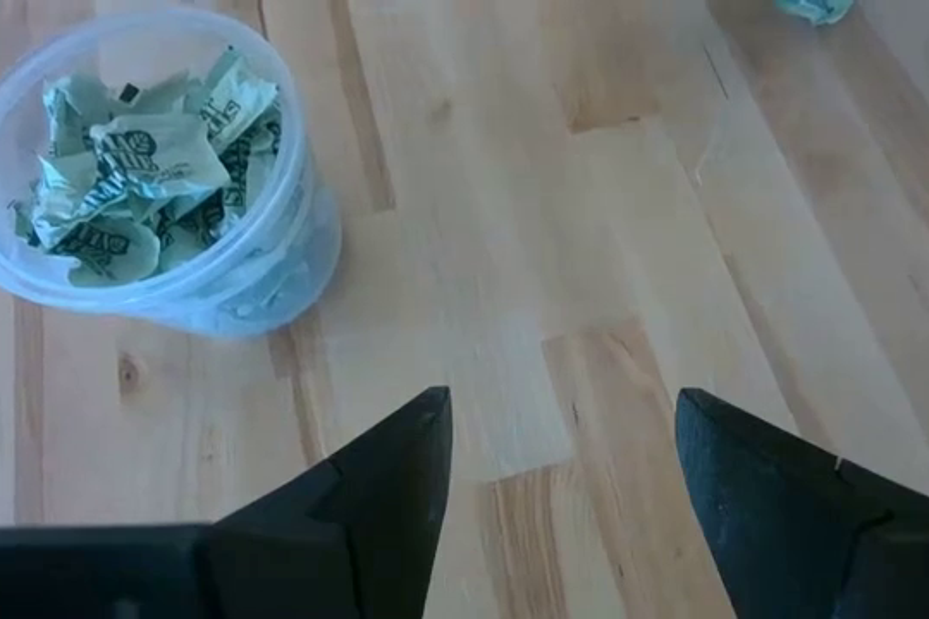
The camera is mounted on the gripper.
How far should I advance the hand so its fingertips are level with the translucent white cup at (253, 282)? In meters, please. 0.079 meters
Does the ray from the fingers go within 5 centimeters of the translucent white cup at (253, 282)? No
